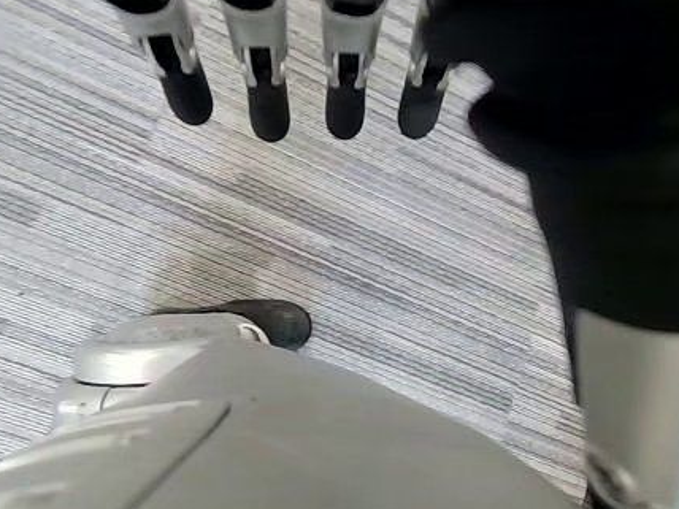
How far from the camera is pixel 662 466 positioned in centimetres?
7.1

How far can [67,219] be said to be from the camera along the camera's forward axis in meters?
0.562

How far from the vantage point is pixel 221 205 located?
607mm

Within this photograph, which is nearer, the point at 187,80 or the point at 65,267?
the point at 187,80

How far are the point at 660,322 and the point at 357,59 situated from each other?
0.126 metres

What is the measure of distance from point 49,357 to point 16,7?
39.9cm

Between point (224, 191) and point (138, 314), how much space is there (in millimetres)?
181

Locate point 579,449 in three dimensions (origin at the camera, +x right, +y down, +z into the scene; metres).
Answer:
(0.326, 0.266, 0.668)

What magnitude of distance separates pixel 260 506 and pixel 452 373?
59.7 centimetres

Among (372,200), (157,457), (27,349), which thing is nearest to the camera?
(157,457)

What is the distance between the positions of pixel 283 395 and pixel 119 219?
1.670ft

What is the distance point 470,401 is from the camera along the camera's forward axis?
25.22 inches

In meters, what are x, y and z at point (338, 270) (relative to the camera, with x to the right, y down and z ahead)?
(-0.001, 0.021, 0.633)

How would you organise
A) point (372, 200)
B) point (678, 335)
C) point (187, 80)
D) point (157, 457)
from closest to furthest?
point (678, 335) → point (157, 457) → point (187, 80) → point (372, 200)

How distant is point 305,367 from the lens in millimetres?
173

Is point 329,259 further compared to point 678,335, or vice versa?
point 329,259

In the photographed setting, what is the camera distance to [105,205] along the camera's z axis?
57.4cm

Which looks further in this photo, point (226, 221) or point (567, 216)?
point (226, 221)

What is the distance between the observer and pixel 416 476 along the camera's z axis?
0.092 meters

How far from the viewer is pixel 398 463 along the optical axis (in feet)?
0.315

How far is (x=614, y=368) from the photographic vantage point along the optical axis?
0.228ft

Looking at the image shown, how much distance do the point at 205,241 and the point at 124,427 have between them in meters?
0.493

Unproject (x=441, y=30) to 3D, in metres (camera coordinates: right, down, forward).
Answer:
(0.013, -0.028, 0.065)
